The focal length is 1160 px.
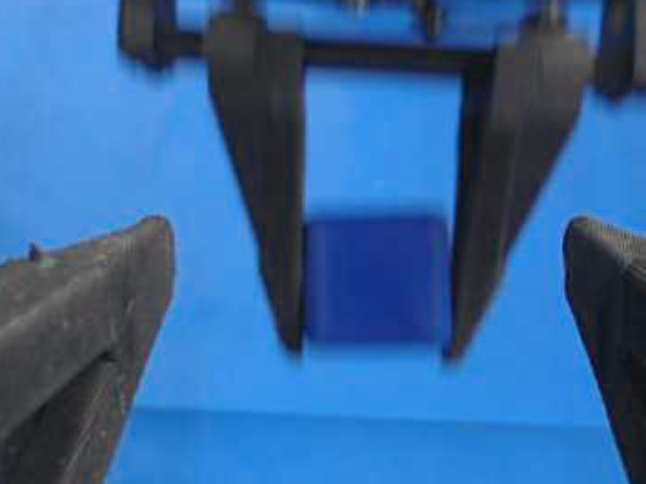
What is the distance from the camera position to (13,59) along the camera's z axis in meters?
0.593

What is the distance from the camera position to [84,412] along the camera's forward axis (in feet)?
0.460

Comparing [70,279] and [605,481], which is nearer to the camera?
[70,279]

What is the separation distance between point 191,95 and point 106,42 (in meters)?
0.062

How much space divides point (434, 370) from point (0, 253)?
19.5 centimetres

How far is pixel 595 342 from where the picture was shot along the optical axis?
5.92 inches

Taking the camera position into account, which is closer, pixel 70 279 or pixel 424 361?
pixel 70 279

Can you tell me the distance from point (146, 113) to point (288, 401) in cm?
18.1

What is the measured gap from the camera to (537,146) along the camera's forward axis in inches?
10.14

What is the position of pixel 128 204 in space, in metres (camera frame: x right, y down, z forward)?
(-0.089, -0.017, 0.529)

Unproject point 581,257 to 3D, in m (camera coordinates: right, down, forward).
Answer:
(0.035, 0.002, 0.155)

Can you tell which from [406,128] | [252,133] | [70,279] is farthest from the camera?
[406,128]

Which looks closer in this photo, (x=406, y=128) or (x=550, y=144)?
(x=550, y=144)

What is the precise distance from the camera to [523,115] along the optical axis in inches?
10.05

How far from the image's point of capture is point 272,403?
459 millimetres

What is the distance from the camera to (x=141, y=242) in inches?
5.91

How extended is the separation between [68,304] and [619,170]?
0.455 metres

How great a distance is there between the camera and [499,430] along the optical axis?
0.451 metres

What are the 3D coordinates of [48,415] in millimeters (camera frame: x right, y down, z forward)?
(-33, 21, 140)

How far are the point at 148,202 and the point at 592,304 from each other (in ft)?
1.299

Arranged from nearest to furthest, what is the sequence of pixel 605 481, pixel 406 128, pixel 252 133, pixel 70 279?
pixel 70 279 < pixel 252 133 < pixel 605 481 < pixel 406 128

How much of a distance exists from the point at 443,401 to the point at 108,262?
0.335 m

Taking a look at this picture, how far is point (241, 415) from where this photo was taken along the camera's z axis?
0.455m
